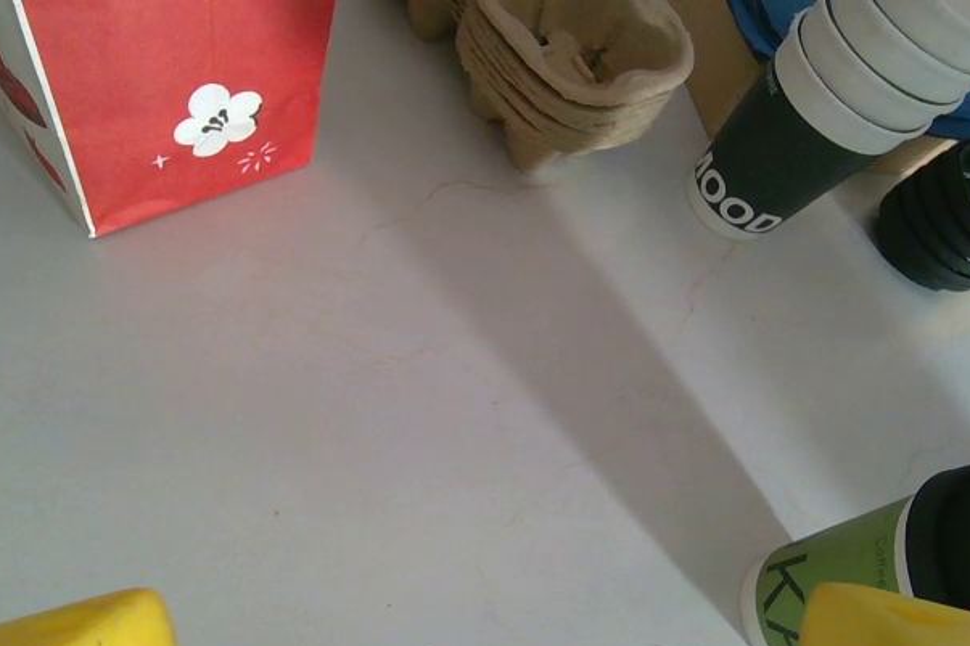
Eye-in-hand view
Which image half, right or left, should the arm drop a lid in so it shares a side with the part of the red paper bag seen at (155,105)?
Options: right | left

left

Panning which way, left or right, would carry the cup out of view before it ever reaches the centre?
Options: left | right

left

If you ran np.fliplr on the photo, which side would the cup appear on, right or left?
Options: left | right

left

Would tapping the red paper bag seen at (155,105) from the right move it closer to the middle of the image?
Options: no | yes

no

